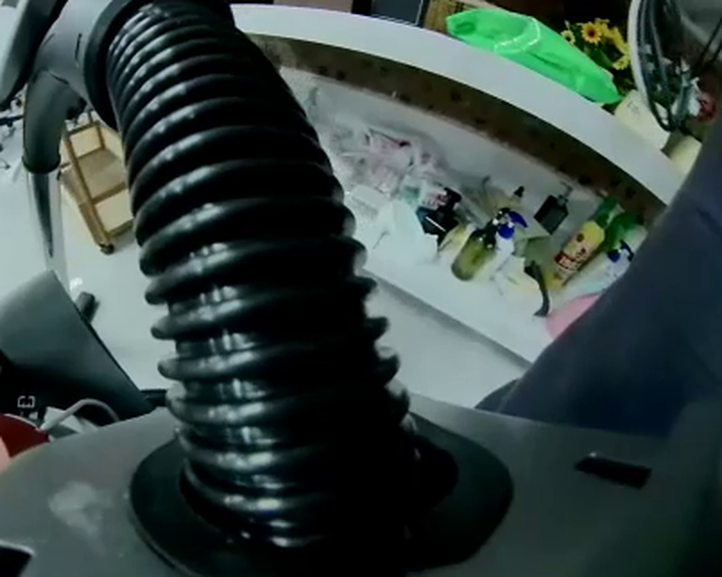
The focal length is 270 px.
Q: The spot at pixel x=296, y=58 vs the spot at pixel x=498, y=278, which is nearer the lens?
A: The spot at pixel x=498, y=278 is closer.
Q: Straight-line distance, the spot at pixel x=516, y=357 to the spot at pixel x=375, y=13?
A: ~893 millimeters
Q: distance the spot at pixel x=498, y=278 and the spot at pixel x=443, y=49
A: It's about 488 millimeters.
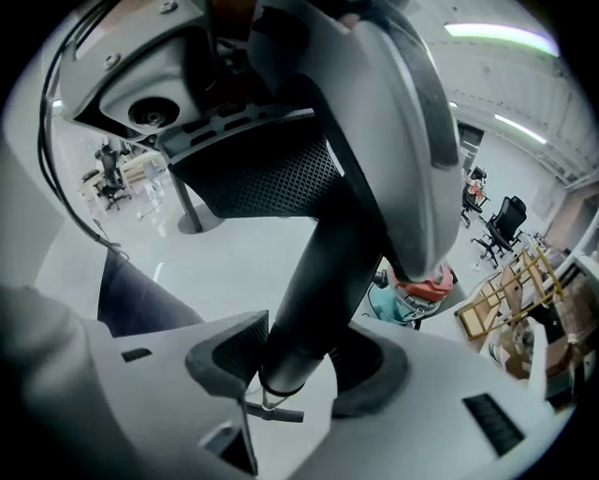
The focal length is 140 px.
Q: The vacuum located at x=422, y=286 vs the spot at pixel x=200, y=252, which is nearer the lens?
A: The vacuum located at x=422, y=286 is closer.
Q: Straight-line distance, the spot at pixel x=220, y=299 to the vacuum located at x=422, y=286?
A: ~1016 millimeters
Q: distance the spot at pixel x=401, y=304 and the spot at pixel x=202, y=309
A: It's about 1019 millimeters.
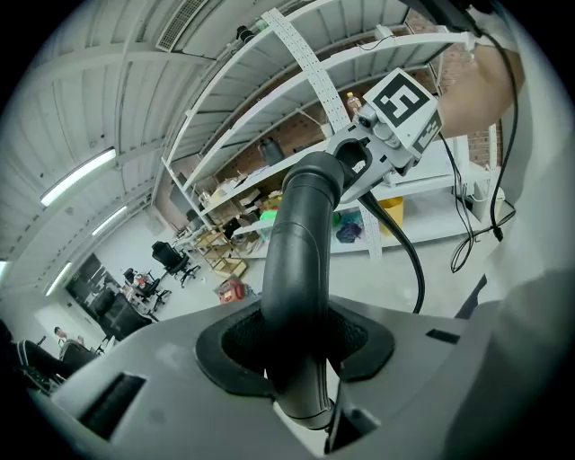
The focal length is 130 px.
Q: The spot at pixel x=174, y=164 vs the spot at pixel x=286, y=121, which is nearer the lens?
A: The spot at pixel x=286, y=121 is closer.
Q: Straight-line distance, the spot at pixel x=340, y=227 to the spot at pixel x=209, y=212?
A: ~2406 millimeters
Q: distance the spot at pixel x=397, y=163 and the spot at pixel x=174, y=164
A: It's about 3634 millimeters.
